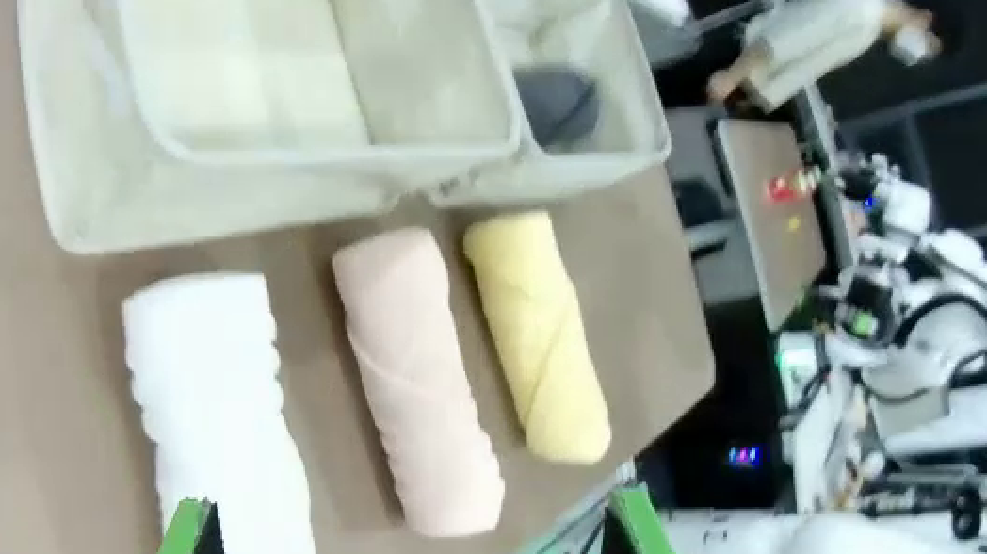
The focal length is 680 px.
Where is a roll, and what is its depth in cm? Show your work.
Pixel: (528, 293)
Edges: (502, 217), (581, 463)
Apparent size = √((581 - 502)² + (463 - 217)²) = 258 px
Physical size ≈ 21.9 cm
Depth = focal length · physical size / apparent size = 680 · 21.9 / 258 = 57.7 cm
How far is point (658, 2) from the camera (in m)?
1.246
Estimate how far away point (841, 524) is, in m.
0.685
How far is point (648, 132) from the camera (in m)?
0.688
